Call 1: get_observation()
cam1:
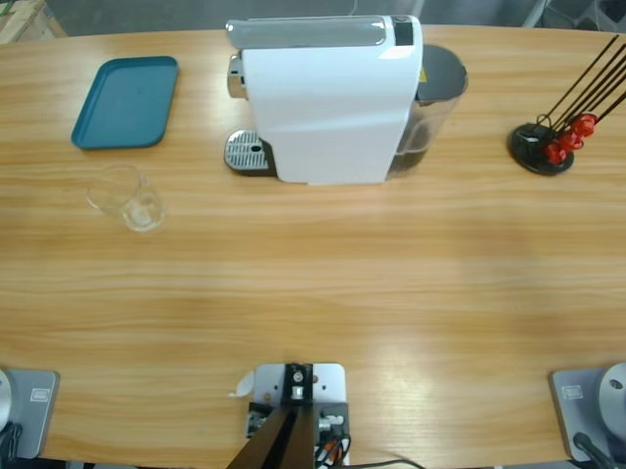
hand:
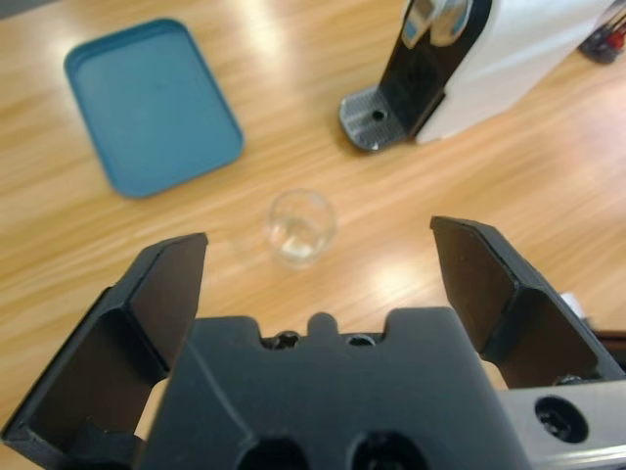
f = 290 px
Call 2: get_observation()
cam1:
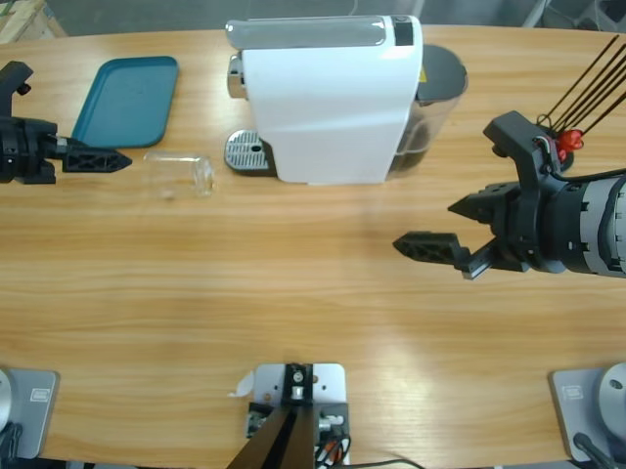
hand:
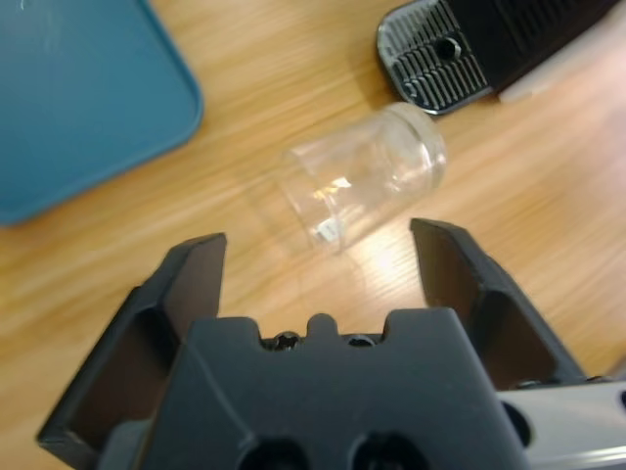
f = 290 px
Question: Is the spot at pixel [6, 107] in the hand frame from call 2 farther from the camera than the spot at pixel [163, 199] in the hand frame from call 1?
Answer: No

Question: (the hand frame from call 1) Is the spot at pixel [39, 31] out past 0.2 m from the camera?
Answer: Yes

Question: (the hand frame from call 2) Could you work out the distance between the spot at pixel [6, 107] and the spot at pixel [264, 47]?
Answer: 0.174 m

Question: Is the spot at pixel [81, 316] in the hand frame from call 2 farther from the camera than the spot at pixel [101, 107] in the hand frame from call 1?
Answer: No

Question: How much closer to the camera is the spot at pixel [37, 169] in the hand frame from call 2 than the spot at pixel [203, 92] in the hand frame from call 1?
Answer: 0.208 m

